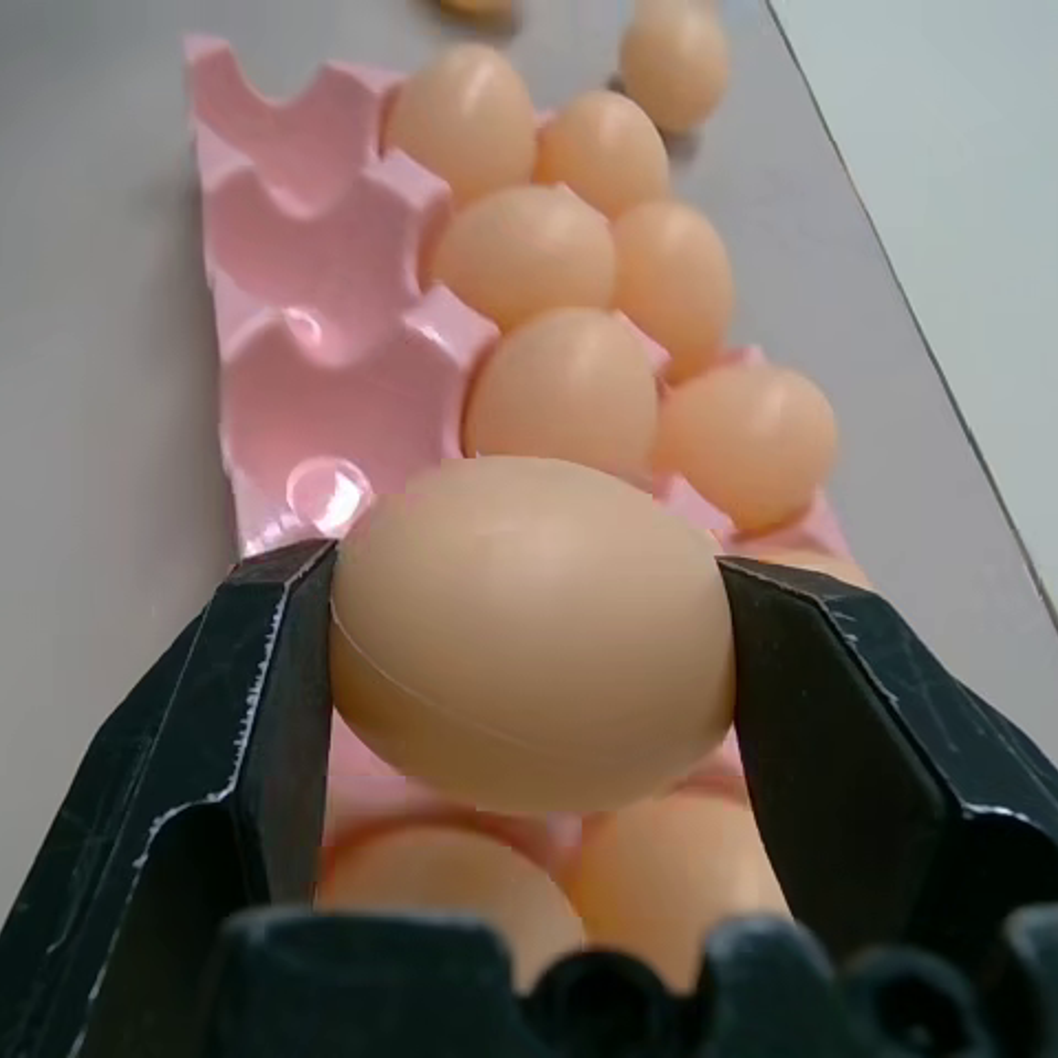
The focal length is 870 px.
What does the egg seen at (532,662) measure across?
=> Just about 4.2 cm.
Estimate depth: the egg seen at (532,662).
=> It's 8.5 cm away.
